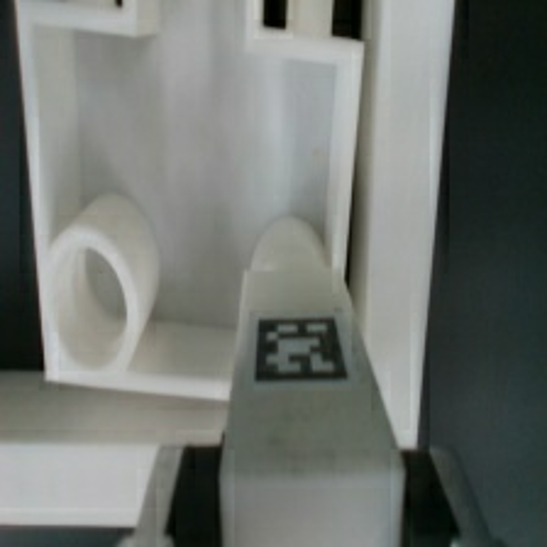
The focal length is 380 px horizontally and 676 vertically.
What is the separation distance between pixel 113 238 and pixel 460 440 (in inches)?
6.15

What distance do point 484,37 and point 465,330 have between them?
6.8 centimetres

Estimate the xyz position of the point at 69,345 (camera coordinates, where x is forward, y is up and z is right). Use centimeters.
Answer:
(14.0, -1.6, -7.5)

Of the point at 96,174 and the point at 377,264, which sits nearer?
the point at 377,264

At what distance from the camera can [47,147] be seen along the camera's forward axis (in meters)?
0.129

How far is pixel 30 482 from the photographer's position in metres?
0.145

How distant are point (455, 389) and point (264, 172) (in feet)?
0.332

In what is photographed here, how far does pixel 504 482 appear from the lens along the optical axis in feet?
0.602

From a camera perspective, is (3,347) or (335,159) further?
(3,347)

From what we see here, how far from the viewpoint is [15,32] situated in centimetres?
14.0

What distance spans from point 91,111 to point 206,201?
46 millimetres

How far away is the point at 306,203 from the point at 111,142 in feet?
0.252

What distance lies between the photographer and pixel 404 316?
132 mm

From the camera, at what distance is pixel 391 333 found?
13.3 centimetres

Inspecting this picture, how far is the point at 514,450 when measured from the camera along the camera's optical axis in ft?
0.591

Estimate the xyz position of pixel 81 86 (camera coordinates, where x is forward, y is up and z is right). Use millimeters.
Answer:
(144, 38, -73)

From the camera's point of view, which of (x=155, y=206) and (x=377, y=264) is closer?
(x=377, y=264)

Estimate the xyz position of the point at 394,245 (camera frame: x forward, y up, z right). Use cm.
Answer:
(12.7, 0.4, 3.9)

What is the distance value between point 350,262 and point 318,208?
0.74 inches

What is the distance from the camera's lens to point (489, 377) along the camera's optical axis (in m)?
0.172

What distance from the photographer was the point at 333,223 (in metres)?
0.135
